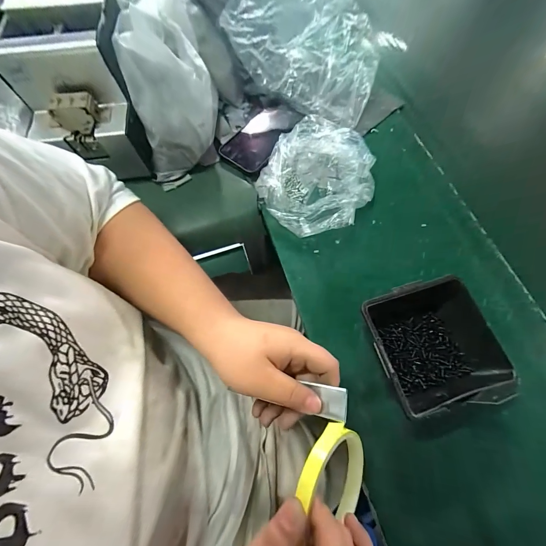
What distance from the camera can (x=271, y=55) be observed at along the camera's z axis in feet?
1.487

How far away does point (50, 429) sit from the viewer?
0.171 m

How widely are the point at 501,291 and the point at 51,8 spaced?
26.37 inches

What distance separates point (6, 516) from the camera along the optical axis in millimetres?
131

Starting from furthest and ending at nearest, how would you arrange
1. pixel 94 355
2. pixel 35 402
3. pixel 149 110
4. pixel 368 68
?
pixel 368 68 → pixel 149 110 → pixel 94 355 → pixel 35 402

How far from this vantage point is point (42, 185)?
0.227m

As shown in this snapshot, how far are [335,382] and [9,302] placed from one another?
0.233 m

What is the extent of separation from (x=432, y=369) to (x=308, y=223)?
23.3 centimetres

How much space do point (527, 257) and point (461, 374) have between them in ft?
1.492

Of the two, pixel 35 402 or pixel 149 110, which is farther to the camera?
pixel 149 110

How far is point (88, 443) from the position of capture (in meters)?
0.187

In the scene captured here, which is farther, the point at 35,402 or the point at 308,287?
the point at 308,287

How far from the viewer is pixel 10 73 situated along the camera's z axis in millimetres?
331

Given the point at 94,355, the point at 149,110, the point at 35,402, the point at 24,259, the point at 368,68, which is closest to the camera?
the point at 35,402

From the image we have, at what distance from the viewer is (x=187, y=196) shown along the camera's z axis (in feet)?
1.364

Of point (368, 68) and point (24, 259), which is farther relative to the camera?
point (368, 68)

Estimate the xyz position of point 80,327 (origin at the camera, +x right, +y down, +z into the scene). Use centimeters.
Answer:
(-14.4, 4.1, 20.6)

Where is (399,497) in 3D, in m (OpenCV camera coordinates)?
(0.127, 0.226, 0.259)

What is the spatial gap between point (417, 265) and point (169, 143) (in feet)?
1.228

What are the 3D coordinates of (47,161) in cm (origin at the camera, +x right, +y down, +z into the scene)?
(-19.5, -9.6, 24.3)

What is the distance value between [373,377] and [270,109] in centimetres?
45.2

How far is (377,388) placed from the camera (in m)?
0.294

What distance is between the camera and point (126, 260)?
271 mm
